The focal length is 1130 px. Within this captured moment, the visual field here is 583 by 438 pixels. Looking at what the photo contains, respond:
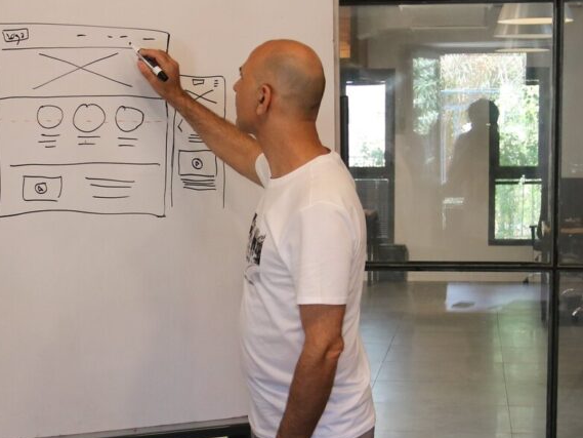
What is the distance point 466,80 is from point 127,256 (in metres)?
1.33

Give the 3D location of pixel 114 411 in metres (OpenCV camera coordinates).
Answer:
(-0.45, 0.48, 2.81)

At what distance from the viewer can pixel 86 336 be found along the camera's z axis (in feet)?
9.12

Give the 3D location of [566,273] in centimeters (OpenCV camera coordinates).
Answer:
(85, 17, 352)

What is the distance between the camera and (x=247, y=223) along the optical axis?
292 cm

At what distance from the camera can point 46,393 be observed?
2.75 m

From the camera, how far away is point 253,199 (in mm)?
2914

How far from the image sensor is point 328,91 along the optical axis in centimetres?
305

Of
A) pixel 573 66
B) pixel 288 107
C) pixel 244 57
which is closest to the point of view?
pixel 288 107

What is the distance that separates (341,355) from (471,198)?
1.30 m

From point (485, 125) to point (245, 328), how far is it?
4.57ft

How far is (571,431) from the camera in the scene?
11.6ft

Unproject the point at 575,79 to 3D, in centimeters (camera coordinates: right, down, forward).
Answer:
(87, -42, 352)

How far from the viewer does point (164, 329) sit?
2.85 metres

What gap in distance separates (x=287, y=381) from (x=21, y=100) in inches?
37.0

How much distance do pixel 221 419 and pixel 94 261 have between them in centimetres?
54

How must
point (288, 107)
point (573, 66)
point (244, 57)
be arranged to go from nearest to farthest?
point (288, 107)
point (244, 57)
point (573, 66)

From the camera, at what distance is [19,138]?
2.71 m

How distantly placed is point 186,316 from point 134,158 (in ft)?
1.39

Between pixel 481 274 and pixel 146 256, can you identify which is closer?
pixel 146 256

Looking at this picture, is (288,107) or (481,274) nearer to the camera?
(288,107)

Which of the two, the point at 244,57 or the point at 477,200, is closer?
the point at 244,57

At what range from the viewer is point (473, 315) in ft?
11.7
